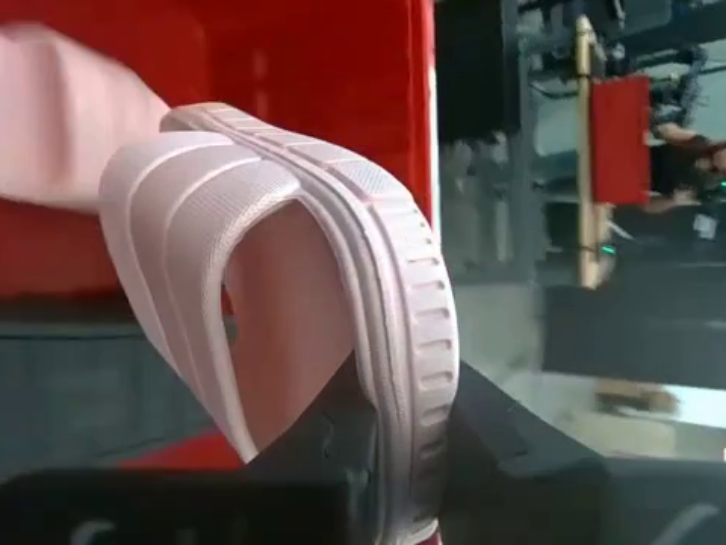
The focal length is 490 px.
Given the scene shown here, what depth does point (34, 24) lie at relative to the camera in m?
0.308

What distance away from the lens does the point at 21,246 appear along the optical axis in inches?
11.94

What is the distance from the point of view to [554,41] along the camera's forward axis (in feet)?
8.872

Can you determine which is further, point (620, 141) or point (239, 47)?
point (620, 141)

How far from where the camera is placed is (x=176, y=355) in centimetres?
12.2

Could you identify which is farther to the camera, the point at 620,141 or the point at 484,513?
the point at 620,141

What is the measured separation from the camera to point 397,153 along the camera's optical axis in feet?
1.131

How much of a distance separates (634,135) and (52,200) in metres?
2.681

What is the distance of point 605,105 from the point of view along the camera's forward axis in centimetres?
243.1

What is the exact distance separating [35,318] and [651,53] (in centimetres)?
372.6

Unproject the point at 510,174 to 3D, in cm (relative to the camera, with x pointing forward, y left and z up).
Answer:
(351.2, -105.0, 69.6)

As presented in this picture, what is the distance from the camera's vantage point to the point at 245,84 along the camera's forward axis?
0.407 meters

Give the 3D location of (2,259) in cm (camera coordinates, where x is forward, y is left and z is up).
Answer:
(29.4, 22.2, 0.8)

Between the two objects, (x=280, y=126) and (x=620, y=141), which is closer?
(x=280, y=126)

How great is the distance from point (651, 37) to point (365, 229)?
3.726m

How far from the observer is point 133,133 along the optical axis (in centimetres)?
31.1

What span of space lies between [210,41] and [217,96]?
0.046m

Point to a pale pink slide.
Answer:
(328, 289)
